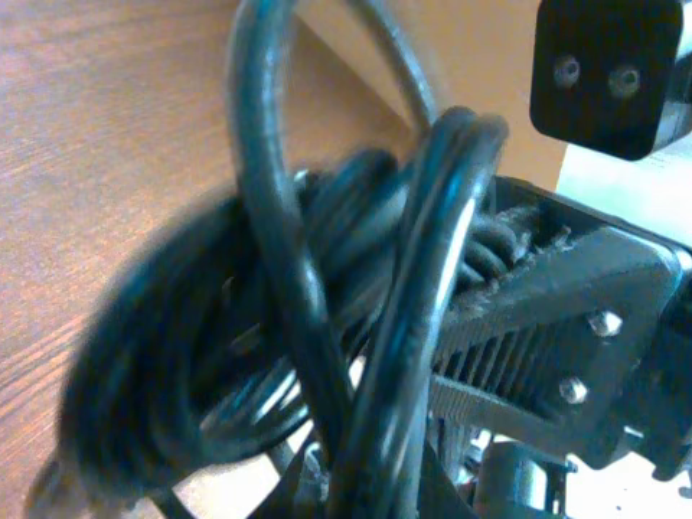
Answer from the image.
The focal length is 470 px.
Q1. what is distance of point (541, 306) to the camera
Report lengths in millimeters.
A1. Estimated at 105mm.

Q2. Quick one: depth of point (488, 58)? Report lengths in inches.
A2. Around 29.1in.

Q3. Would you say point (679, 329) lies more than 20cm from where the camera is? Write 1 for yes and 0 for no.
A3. 0

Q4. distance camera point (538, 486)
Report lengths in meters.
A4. 0.352m from the camera.

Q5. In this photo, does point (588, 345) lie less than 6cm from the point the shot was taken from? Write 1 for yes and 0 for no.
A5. 0

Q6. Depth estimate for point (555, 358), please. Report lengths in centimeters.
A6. Roughly 12.1cm from the viewpoint.

